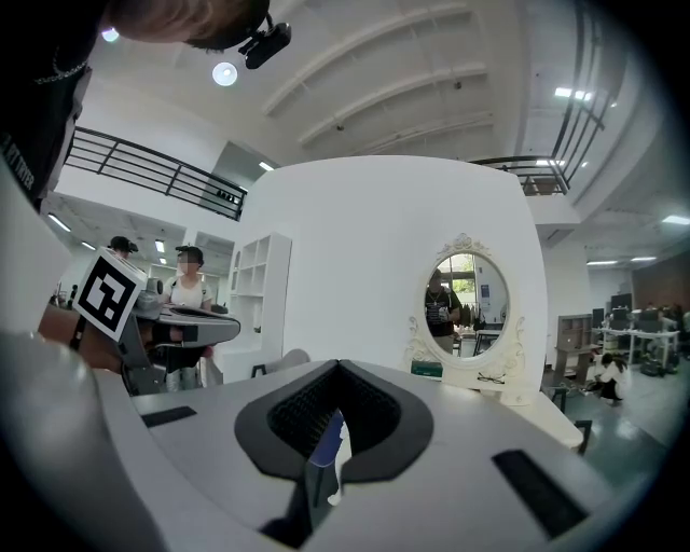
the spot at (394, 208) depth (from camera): 1.09 m.
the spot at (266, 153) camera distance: 3.21 m.
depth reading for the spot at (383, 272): 1.06 m.
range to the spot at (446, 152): 3.38 m.
